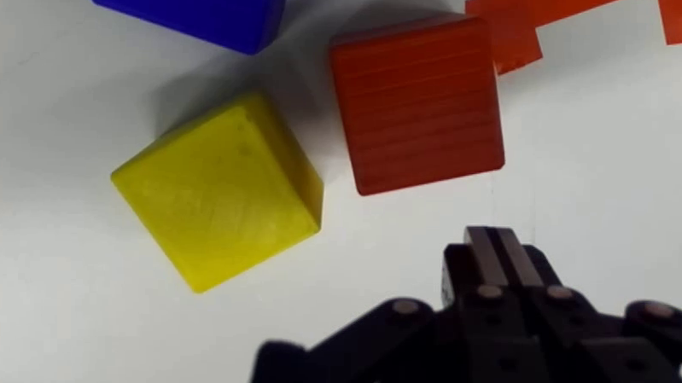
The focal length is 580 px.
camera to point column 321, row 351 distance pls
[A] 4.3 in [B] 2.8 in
A
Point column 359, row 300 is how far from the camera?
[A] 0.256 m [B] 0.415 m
A
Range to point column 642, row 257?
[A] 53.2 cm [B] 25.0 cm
B
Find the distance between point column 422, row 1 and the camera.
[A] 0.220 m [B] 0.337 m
A
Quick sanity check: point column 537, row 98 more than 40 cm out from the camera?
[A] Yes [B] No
B
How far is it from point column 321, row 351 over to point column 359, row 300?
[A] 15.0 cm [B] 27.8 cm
A
